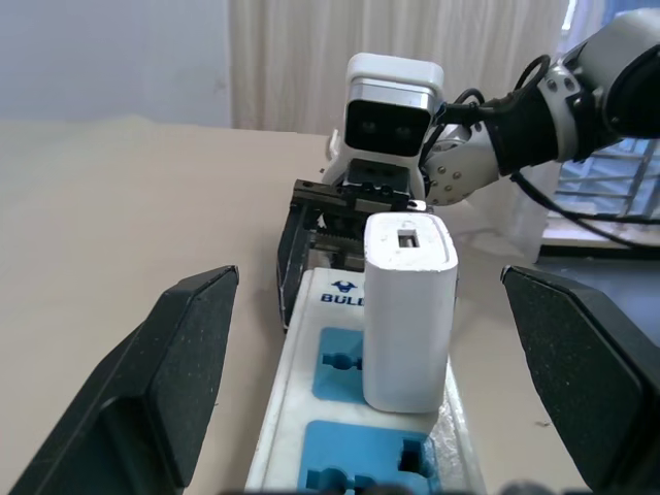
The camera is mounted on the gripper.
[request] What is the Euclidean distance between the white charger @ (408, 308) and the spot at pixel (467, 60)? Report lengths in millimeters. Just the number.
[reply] 1300
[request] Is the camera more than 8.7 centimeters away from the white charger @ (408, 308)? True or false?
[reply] True
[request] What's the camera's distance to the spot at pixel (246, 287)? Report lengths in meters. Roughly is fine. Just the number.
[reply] 0.26
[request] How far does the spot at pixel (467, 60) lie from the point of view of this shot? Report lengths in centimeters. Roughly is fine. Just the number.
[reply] 121
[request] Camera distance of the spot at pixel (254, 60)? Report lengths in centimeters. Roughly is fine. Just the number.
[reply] 118
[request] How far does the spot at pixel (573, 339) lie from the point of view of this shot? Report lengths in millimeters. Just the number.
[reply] 76
